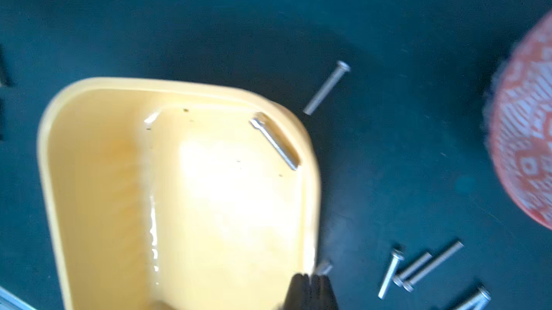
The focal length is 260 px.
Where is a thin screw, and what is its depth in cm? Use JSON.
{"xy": [397, 257], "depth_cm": 20.6}
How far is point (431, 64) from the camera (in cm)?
17.5
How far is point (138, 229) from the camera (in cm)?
21.4
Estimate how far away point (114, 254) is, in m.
0.197
